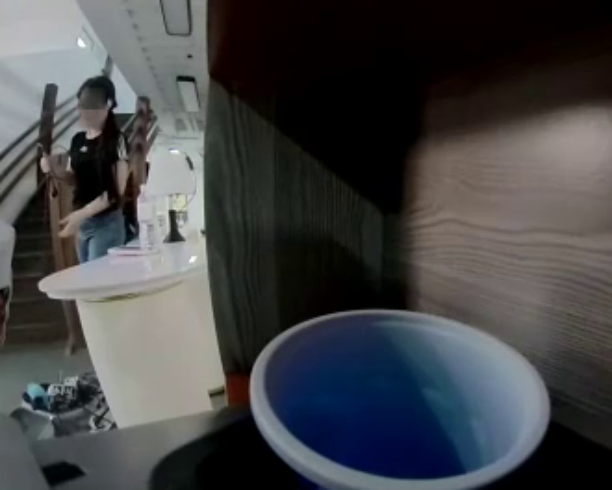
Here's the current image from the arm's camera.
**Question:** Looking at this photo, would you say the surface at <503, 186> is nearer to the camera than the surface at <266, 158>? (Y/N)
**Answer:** Y

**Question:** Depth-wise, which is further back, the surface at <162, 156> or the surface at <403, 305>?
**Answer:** surface at <162, 156>

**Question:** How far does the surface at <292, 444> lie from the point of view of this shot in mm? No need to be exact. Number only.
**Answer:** 50

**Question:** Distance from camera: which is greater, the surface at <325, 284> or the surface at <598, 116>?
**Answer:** surface at <325, 284>

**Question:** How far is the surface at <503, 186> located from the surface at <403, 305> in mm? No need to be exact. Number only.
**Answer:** 117

